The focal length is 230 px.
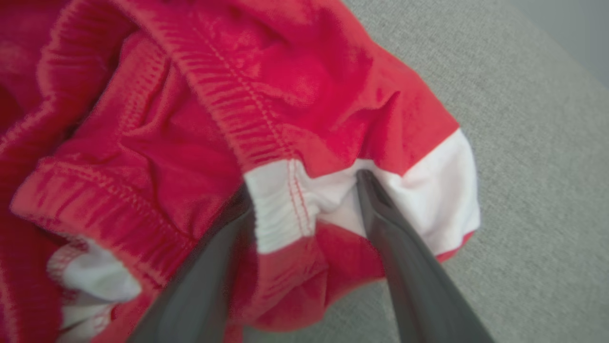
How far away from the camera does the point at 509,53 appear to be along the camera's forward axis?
12.4 cm

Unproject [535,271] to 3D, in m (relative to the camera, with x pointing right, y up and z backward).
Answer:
(0.101, -0.048, -0.096)

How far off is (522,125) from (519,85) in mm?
23

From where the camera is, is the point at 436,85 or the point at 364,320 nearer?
the point at 364,320

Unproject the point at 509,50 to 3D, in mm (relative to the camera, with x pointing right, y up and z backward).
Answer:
(115, 64, -125)

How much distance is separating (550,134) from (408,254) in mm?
114

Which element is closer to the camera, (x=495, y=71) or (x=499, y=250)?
(x=499, y=250)

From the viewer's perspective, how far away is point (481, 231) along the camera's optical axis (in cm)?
9.7

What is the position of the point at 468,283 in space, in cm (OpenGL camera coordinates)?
(6.7, -4.9, -9.2)

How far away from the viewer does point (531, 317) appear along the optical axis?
92 millimetres

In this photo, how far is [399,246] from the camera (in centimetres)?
7.1

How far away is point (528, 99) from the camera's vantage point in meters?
0.12

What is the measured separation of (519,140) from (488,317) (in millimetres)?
83

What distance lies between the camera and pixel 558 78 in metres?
0.12

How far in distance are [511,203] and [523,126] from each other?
0.136 feet

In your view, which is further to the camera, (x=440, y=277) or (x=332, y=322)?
(x=332, y=322)

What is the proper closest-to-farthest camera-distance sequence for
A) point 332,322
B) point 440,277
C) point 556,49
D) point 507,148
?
1. point 440,277
2. point 332,322
3. point 507,148
4. point 556,49

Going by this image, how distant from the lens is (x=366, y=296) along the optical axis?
0.09 m

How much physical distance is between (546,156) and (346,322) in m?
0.12

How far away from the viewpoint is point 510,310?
0.09 meters

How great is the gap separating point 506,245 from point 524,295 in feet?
0.07

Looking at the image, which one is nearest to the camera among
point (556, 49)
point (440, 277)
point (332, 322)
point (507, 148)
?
point (440, 277)

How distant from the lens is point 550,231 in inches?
3.99
